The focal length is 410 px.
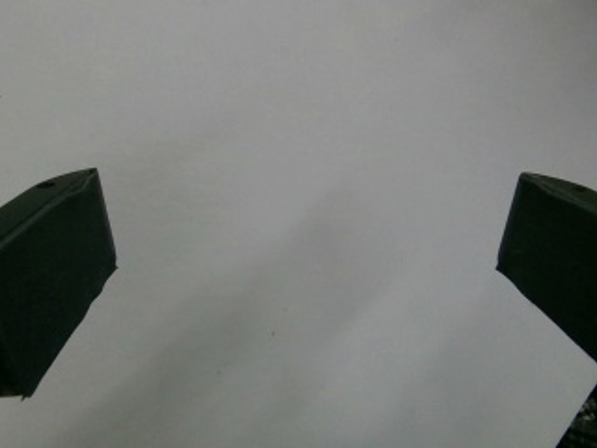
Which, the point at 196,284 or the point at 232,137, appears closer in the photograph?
the point at 196,284

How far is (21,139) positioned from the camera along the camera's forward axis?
0.563 feet

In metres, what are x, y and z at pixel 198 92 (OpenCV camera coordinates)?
(-0.050, -0.065, 0.199)

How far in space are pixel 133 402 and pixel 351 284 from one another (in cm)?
9.0

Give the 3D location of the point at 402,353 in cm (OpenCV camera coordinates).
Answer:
(3.9, 5.0, 15.6)

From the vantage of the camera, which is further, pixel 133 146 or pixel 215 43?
pixel 215 43

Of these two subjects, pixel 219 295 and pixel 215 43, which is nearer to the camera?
pixel 219 295

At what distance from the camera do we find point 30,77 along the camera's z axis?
18.8 centimetres

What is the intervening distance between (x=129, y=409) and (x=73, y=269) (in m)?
0.079

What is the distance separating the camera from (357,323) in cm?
15.8

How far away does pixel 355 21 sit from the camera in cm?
24.4

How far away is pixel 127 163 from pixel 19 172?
0.043m

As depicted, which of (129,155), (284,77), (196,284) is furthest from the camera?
(284,77)

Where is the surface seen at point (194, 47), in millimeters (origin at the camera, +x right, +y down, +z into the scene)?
(-55, -94, 214)

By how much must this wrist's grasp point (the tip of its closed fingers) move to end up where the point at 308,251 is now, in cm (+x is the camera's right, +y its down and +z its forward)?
(0.3, 1.6, 6.1)

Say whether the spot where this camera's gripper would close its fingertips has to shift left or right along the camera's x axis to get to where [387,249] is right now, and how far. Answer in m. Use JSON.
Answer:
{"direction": "right", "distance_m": 0.037}

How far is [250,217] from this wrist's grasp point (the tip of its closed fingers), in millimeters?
67

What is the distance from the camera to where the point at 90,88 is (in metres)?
0.190

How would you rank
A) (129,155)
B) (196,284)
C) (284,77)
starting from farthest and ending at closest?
1. (284,77)
2. (129,155)
3. (196,284)

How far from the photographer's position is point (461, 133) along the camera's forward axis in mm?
215

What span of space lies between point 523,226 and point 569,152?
17.3 centimetres

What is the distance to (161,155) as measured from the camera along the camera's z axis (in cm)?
17.9

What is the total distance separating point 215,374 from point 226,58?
158 millimetres

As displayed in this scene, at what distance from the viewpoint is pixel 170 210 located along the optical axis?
0.550 ft

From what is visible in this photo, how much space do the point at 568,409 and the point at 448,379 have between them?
1.88 inches

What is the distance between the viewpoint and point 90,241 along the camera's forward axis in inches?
3.16

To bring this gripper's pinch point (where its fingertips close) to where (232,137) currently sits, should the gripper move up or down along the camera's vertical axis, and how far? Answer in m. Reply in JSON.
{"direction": "up", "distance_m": 0.036}
